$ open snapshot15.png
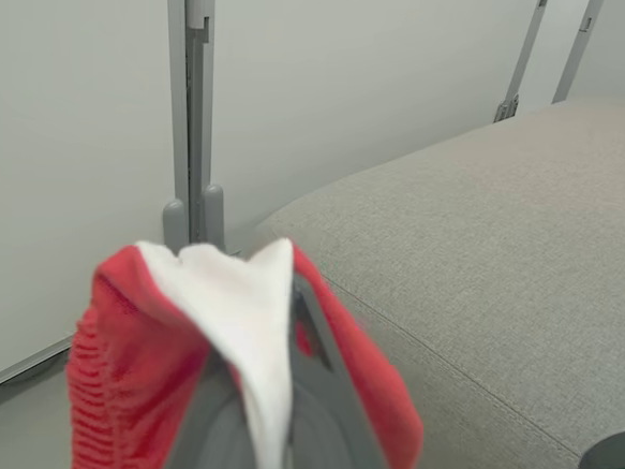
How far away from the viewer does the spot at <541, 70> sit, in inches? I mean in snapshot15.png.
58.7 in

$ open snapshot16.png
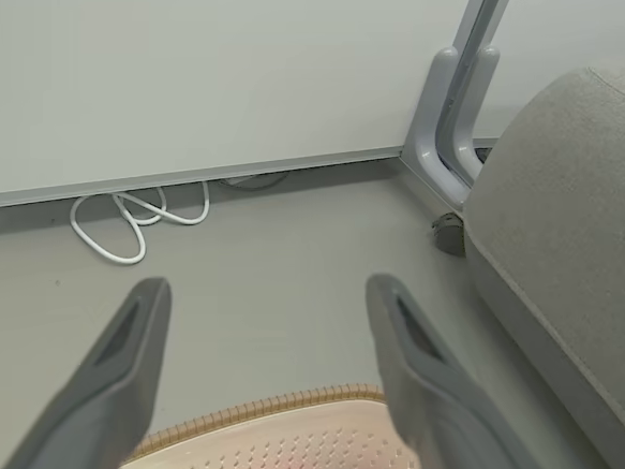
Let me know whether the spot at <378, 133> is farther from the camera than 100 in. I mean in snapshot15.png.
no

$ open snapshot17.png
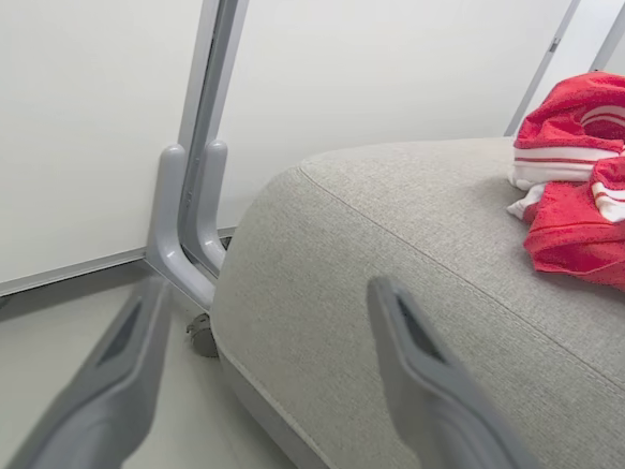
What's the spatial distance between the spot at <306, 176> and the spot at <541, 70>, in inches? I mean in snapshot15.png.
33.9 in

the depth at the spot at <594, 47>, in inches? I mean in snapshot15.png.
53.4 in

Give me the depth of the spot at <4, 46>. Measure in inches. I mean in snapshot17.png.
19.2 in

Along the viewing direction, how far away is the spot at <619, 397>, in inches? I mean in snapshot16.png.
18.7 in

